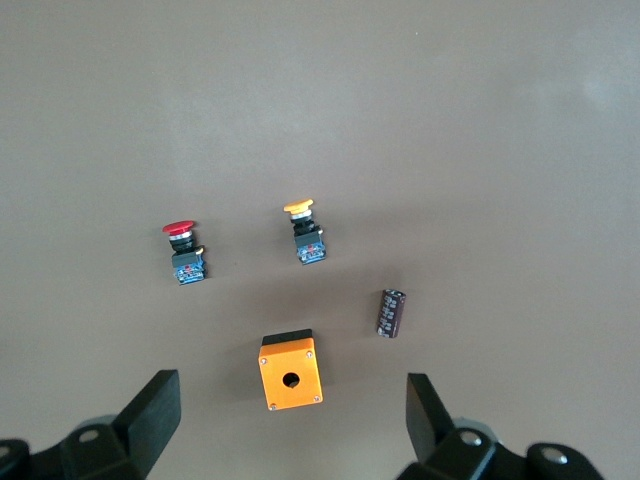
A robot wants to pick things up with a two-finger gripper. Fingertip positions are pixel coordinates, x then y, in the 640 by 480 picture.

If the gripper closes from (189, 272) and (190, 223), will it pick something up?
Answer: No

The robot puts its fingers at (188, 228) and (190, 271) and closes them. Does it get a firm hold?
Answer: No

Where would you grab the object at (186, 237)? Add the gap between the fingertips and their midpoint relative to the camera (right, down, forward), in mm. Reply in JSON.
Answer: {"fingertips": [[168, 255], [211, 245]], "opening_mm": 58, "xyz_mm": [-175, 11, 511]}

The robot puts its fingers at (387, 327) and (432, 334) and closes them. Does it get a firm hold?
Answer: No

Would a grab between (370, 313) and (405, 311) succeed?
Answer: Yes

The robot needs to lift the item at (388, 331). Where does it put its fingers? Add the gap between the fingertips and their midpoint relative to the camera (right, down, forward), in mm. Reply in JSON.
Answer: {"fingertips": [[372, 308], [405, 313]], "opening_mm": 48, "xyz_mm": [94, 98, 545]}

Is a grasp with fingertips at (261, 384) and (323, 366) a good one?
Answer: Yes

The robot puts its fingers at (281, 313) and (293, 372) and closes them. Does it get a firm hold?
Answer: No

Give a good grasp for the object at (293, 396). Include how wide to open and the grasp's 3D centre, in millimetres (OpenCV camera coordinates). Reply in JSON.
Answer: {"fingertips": [[258, 373], [324, 362]], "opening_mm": 90, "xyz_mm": [-42, 171, 524]}

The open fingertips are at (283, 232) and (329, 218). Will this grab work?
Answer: Yes

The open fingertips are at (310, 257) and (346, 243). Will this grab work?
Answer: No

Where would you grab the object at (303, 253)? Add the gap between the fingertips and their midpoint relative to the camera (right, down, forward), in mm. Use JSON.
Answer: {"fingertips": [[286, 235], [327, 224]], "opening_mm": 57, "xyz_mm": [-20, -15, 515]}

